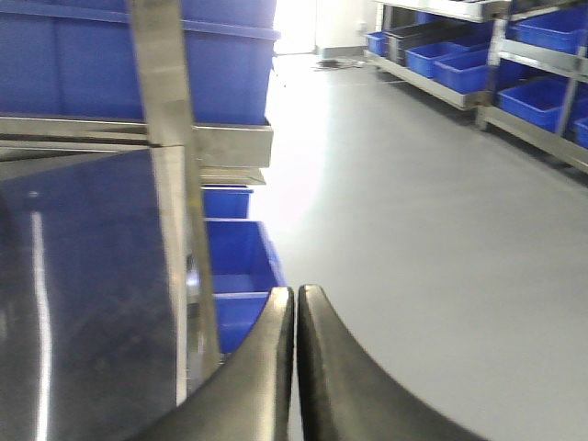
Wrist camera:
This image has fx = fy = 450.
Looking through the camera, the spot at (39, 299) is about 0.36 meters away.
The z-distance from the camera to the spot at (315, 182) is 2.43 meters.
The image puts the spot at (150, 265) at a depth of 0.40 meters.
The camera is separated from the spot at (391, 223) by 2.03 meters.
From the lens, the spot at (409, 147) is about 2.83 meters away.
